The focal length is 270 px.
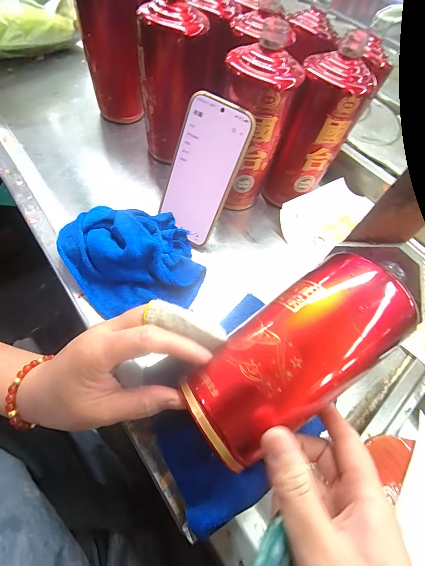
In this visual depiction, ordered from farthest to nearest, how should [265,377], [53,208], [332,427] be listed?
[53,208]
[332,427]
[265,377]

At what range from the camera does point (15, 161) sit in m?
0.39

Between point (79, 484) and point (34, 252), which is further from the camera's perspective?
point (34, 252)

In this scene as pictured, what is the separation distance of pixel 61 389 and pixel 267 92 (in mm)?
305

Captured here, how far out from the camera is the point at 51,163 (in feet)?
1.29

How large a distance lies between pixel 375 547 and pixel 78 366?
18.8 centimetres

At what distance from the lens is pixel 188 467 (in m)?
0.20

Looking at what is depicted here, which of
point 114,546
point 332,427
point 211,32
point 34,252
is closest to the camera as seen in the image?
point 332,427

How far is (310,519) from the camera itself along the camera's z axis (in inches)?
5.09

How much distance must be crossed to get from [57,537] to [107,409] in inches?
3.57

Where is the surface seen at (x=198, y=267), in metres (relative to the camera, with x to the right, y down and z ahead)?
(-0.017, -0.019, 0.323)

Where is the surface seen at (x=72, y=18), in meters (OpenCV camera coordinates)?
(-0.284, -0.534, 0.538)

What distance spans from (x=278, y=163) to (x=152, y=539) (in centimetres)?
44.9

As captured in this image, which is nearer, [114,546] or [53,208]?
[114,546]

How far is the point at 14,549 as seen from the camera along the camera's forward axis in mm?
160

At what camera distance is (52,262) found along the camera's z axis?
1.033 ft

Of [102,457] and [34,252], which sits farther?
[34,252]

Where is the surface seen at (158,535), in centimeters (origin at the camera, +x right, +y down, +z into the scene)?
(-5.3, 24.9, 26.3)

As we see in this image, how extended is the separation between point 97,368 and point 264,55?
308 millimetres

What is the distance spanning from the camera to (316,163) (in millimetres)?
331

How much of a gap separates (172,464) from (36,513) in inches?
3.66

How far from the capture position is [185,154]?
0.31 meters

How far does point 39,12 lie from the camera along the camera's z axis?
1.579ft
